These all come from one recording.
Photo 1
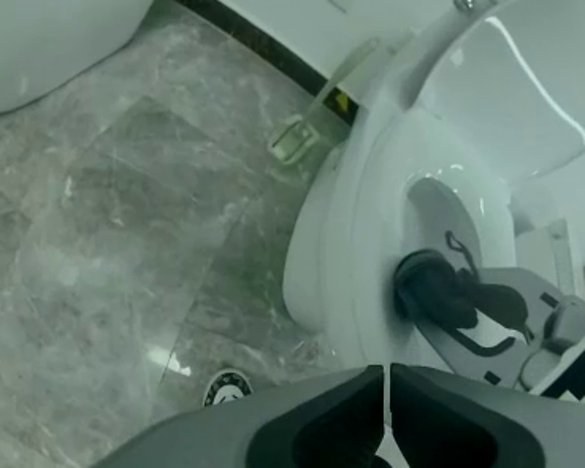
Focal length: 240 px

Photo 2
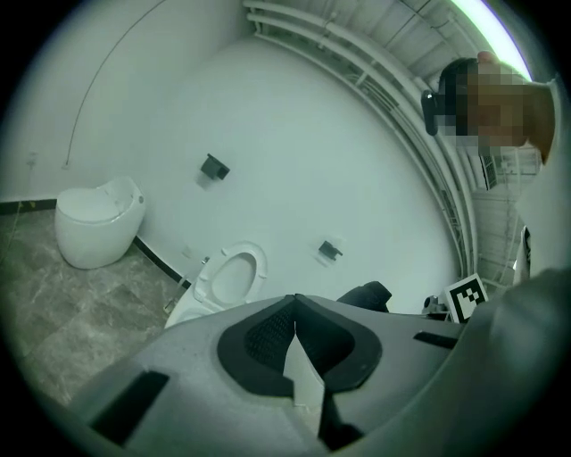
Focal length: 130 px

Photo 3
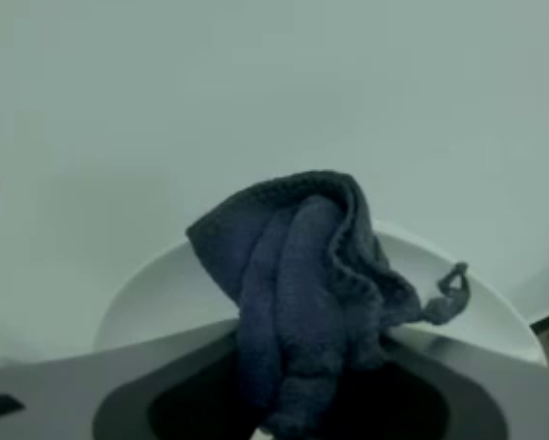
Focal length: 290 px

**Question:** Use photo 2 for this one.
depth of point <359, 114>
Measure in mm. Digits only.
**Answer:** 1005

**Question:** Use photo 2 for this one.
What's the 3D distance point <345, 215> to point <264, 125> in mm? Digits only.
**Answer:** 1020

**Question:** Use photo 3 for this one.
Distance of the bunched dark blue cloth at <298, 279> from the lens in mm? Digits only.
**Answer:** 95

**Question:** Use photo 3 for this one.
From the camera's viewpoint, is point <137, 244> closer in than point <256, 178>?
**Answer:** Nope.

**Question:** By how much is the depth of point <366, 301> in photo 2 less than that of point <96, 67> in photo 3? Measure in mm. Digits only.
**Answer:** 177

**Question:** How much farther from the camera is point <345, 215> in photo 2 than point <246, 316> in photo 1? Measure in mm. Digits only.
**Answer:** 589

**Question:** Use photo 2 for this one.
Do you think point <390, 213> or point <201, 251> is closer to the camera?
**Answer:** point <201, 251>

